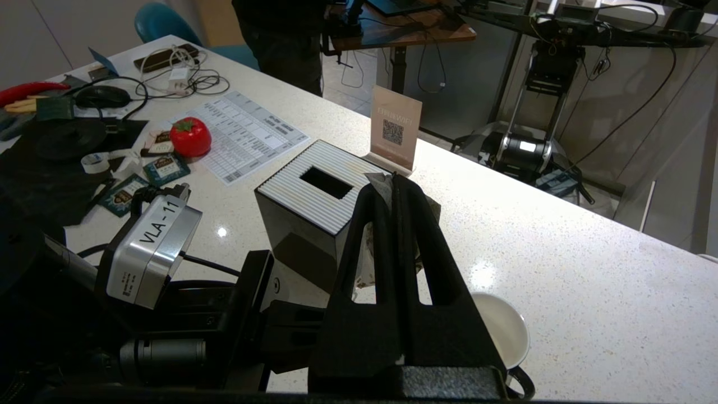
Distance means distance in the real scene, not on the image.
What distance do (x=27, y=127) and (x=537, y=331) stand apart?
1.116 metres

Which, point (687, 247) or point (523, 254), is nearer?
point (523, 254)

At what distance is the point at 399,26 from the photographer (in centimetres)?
145.0

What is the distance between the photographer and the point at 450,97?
190.6 cm

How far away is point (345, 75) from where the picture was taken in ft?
7.445

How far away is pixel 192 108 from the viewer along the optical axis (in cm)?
90.7

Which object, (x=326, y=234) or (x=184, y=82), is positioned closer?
(x=326, y=234)

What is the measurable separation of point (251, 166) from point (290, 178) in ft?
0.962

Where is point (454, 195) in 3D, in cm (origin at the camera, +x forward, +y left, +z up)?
(68.6, -17.8, 1.6)

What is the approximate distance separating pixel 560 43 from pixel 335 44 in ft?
2.692

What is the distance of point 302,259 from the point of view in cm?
51.5

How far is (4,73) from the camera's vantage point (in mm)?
1495

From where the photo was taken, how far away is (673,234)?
88.3 cm

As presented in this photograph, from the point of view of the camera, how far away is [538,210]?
0.657m

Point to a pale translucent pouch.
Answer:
(381, 187)

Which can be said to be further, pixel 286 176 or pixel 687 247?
pixel 687 247

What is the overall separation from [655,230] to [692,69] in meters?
0.734

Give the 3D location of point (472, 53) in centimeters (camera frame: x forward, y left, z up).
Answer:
(169.8, -52.5, 71.4)
